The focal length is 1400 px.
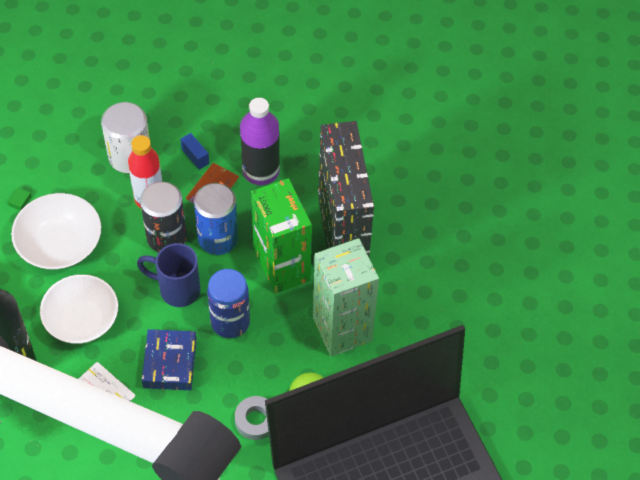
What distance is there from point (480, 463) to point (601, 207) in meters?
0.52

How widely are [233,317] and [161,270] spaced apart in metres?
0.16

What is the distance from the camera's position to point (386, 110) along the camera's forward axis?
246.5cm

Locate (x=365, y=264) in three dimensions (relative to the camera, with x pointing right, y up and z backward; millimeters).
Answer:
(67, -36, -2065)

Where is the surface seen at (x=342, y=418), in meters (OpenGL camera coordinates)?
(0.033, -0.263, -2.068)

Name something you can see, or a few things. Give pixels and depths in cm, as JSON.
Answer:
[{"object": "block", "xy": [19, 199], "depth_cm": 234.0}, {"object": "can", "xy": [216, 218], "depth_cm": 220.5}]

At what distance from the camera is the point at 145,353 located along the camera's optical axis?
85.78 inches

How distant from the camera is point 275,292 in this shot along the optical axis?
226.6cm

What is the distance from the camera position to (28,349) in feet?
6.97

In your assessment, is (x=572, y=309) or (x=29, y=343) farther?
(x=572, y=309)

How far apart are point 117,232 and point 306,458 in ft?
1.68

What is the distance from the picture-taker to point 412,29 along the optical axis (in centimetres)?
256.1

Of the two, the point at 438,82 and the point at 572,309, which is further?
the point at 438,82

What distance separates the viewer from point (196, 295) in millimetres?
2252

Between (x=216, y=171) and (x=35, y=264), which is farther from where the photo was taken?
(x=216, y=171)

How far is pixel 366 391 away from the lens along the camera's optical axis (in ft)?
6.68

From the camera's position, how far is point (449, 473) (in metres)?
2.10

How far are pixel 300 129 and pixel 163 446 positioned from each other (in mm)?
980
